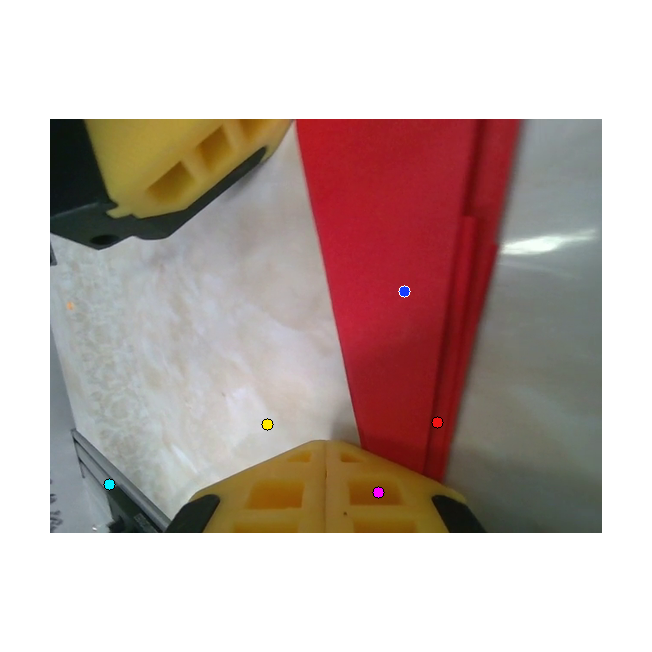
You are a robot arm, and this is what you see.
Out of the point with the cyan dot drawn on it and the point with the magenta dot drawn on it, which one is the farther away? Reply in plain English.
From the camera's viewpoint, the farther of the point with the cyan dot drawn on it and the point with the magenta dot drawn on it is the point with the cyan dot drawn on it.
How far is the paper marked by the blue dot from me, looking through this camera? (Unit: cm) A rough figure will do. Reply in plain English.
The estimated depth of the paper marked by the blue dot from the camera is 7 cm.
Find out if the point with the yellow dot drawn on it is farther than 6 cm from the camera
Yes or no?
Yes
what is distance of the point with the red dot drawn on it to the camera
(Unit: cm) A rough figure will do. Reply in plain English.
The depth of the point with the red dot drawn on it is 7 cm.
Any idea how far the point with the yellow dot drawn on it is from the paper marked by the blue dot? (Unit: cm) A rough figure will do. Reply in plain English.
The segment joining the point with the yellow dot drawn on it and the paper marked by the blue dot has a length of 7 cm.
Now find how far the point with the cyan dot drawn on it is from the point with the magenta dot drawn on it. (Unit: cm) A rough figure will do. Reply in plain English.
distance from the point with the magenta dot drawn on it to the point with the cyan dot drawn on it is roughly 36 cm
